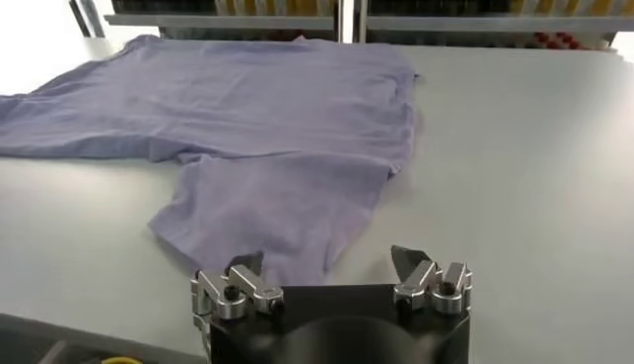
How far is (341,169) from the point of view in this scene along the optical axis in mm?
319

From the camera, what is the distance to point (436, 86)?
473 millimetres

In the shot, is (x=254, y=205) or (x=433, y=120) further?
(x=433, y=120)

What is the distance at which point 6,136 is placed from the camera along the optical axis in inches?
15.95

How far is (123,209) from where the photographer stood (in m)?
0.303

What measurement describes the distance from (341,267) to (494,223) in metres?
0.137

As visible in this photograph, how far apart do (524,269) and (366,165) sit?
0.154 metres

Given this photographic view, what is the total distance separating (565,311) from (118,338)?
29.4cm

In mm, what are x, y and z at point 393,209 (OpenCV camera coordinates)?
(65, 21, 292)

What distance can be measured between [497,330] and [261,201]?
0.201 metres

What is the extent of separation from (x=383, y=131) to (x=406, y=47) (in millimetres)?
293

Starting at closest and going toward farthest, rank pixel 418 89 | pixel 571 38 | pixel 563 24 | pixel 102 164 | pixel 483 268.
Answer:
pixel 483 268
pixel 102 164
pixel 418 89
pixel 563 24
pixel 571 38

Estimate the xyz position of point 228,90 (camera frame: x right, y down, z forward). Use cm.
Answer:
(-13.8, -14.3, 49.1)

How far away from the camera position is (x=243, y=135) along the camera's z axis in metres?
0.393

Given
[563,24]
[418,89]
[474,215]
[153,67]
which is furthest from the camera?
[563,24]

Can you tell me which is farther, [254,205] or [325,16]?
[325,16]

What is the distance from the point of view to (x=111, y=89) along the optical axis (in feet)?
1.676

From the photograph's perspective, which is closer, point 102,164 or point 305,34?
point 102,164

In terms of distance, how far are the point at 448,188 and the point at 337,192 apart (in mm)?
105

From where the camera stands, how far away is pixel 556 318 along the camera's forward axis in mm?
212

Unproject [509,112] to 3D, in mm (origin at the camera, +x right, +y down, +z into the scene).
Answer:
(239, -93, 412)

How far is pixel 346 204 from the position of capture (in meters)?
0.294

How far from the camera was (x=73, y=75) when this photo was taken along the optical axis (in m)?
0.556
